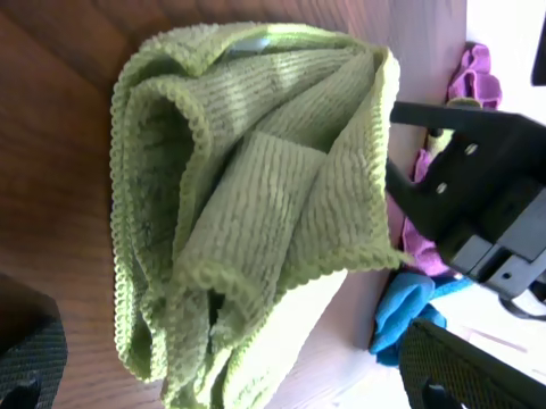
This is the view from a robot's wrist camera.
- Hand cam up/down from the gripper axis for the light green cloth at column 251, row 106: Up.
- fingertips to the light green cloth at column 251, row 106 along approach axis: 0.028 metres.
- lateral correction for the light green cloth at column 251, row 106: 0.007 metres right.
